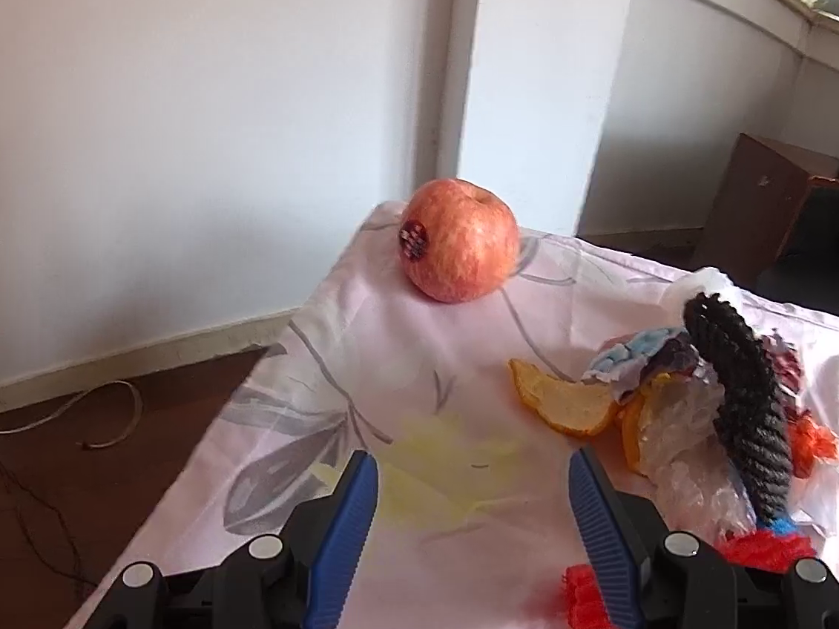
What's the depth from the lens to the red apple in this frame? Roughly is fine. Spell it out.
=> two hundred seventy millimetres
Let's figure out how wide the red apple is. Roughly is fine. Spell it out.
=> eighty millimetres
